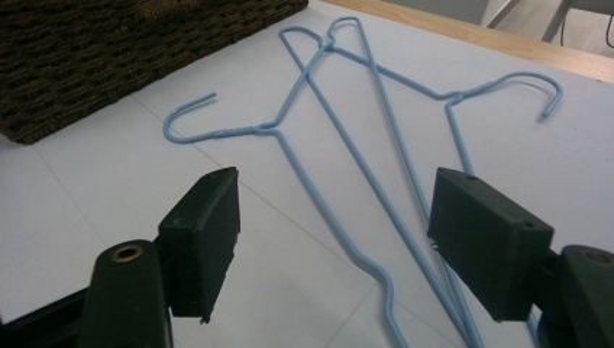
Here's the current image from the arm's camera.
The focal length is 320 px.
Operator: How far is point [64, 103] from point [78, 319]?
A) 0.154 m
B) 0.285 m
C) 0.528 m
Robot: B
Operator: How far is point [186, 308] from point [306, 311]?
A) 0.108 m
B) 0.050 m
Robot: A
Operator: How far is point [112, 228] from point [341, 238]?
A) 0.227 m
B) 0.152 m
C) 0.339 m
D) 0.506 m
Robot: B
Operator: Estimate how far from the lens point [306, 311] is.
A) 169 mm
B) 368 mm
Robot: A
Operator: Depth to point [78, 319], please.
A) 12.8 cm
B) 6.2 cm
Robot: B
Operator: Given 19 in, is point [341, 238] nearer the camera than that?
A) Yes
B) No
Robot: A
